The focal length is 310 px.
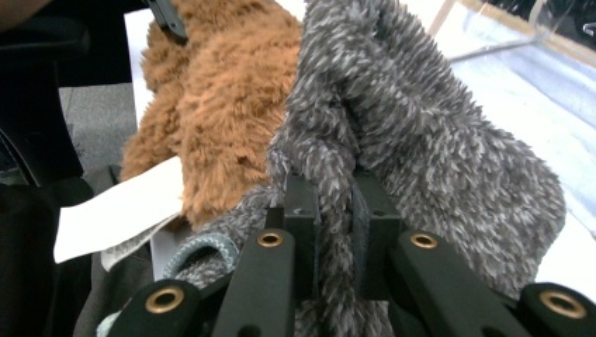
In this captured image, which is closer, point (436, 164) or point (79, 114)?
point (436, 164)

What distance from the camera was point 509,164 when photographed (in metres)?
0.092

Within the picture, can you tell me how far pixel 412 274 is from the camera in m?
0.061

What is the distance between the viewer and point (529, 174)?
9.1 centimetres

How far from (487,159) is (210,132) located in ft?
0.402

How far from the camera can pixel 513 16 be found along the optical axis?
1.506ft

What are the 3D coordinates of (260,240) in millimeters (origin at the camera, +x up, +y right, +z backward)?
(-16, -8, -69)

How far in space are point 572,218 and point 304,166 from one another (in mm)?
240

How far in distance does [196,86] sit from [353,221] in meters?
0.131

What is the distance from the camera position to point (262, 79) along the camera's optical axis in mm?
168

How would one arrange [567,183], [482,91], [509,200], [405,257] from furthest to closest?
[482,91] → [567,183] → [509,200] → [405,257]

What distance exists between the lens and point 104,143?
49.72 inches

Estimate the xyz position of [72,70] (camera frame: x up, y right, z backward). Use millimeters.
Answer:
(366, -844, -1135)

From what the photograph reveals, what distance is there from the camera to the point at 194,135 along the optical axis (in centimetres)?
15.8

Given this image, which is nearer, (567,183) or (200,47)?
(200,47)

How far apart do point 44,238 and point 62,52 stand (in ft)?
0.734

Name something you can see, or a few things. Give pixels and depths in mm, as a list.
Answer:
- grey knit (422,141): 96 mm

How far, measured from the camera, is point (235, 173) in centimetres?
14.6
